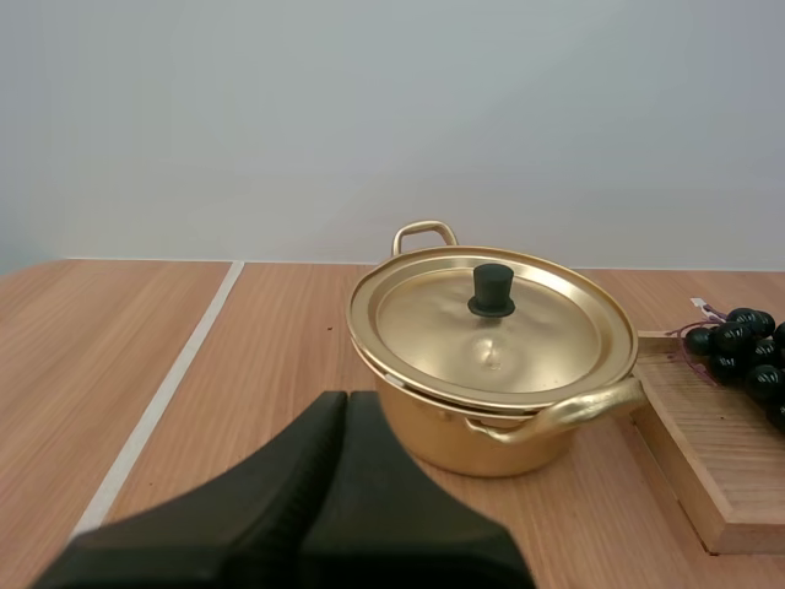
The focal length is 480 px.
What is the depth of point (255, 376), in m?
0.347
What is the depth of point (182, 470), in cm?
27.4
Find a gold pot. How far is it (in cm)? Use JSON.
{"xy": [497, 350], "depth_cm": 25.8}
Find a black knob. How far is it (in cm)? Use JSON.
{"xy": [492, 301], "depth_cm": 27.8}
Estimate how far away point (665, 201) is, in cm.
46.9
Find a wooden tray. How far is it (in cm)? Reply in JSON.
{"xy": [715, 447], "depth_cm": 28.6}
